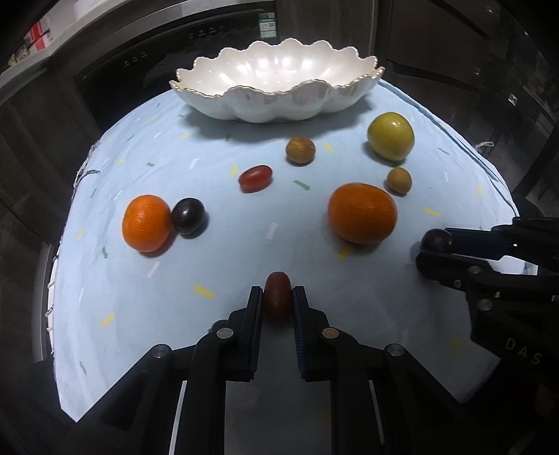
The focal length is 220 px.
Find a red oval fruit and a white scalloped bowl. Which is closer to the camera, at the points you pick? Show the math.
Red oval fruit: at (255, 179), depth: about 16.7 cm
White scalloped bowl: at (290, 79), depth: about 28.7 cm
Compare the depths: 16.7 < 28.7
Closer to the camera: red oval fruit
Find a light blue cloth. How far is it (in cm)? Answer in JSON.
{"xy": [121, 302], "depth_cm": 13.2}
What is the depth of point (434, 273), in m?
0.108
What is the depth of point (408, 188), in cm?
15.4
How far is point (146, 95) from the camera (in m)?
0.428
